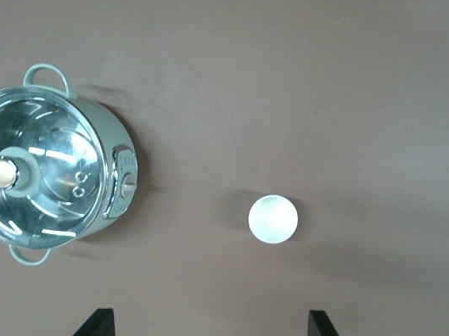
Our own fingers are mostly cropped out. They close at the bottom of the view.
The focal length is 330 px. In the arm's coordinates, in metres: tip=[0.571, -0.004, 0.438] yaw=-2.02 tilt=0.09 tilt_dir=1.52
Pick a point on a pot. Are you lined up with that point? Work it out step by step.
Pot: at (38, 166)
Where the gripper would land: (246, 208)
Error right in the picture ≈ -0.283 m
Error up in the picture ≈ 0.083 m
Picture right, in the arm's axes = (cos(yaw), sin(yaw)) = (cos(-2.02), sin(-2.02)) = (-0.434, -0.901)
Picture up, in the arm's axes = (-sin(yaw), cos(yaw)) = (0.901, -0.434)
Move = error right × picture right + error up × picture up = -0.283 × (-0.434, -0.901) + 0.083 × (0.901, -0.434) = (0.198, 0.219) m
Goal = tip + move = (0.571, -0.004) + (0.198, 0.219) = (0.769, 0.215) m
Length of the move = √(0.198² + 0.219²) = 0.295 m
Lined up (within 0.02 m)? 0.295 ≥ 0.02, so no
